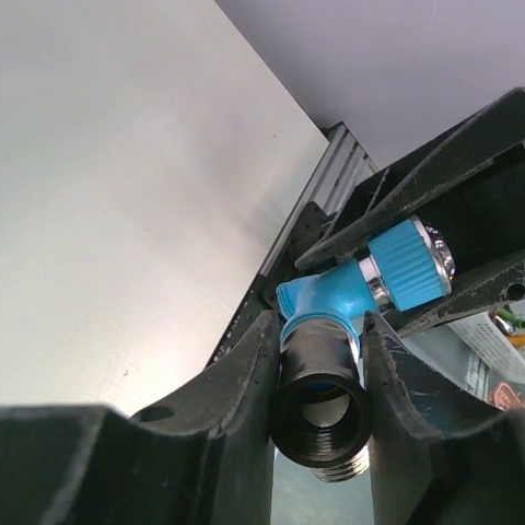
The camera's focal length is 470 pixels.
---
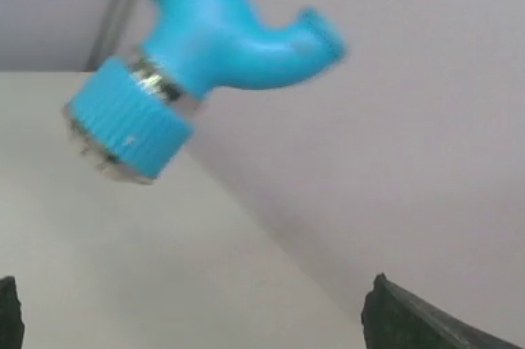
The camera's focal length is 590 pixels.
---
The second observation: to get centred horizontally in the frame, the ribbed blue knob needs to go right.
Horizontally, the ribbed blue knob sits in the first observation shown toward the right.
